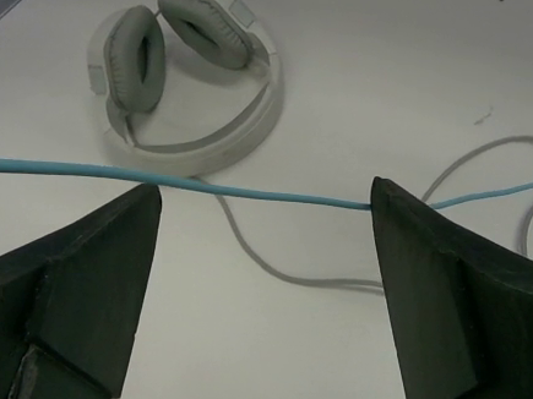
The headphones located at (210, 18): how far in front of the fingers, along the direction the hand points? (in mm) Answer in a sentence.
That'd be 292 millimetres.
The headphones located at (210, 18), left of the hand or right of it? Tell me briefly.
Easy: left.
